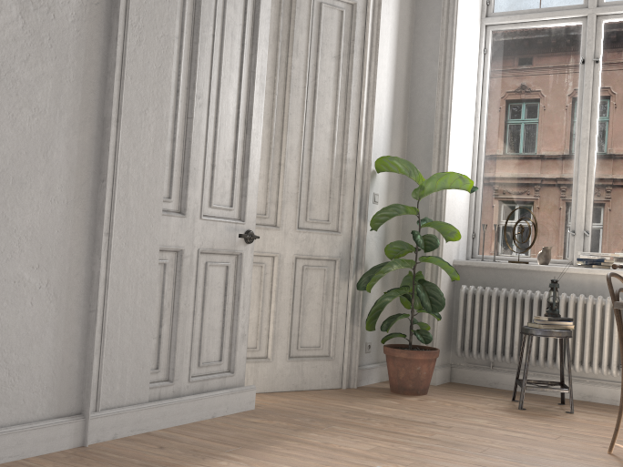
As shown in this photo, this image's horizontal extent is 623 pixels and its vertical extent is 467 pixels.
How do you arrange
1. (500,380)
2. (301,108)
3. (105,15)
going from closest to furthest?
(105,15) < (301,108) < (500,380)

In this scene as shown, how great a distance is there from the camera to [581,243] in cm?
587

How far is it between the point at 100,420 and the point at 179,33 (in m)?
1.92

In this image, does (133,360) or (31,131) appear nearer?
(31,131)

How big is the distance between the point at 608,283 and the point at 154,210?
2.32 meters

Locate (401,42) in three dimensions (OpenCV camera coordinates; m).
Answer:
(0.68, -1.44, 6.07)

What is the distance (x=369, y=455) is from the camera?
12.2ft

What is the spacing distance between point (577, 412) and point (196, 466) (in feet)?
9.15

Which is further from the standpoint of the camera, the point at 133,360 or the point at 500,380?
the point at 500,380

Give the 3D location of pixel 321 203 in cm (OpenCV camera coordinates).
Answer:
(7, -20, 547)

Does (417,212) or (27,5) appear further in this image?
(417,212)

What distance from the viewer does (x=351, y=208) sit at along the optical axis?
5585 millimetres

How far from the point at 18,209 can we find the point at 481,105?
4075mm

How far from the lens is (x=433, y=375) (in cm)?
594

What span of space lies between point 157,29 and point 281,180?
1575 millimetres

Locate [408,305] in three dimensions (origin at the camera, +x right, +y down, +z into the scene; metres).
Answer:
(0.70, 0.52, 5.81)

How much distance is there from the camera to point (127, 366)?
3883 millimetres

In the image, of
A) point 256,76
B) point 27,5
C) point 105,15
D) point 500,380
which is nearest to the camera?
point 27,5

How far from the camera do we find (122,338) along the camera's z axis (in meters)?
3.85

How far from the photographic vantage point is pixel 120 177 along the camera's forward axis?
3798 millimetres

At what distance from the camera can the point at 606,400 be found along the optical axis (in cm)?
551

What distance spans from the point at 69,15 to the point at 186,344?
1.71m

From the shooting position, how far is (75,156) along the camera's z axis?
11.7 feet
